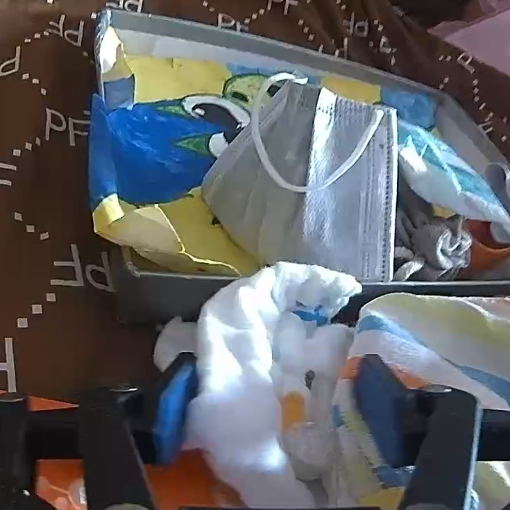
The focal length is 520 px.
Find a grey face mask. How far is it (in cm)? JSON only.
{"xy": [306, 182], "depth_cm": 23.4}
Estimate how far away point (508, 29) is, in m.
0.51
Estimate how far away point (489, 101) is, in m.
0.51
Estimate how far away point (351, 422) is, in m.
0.15
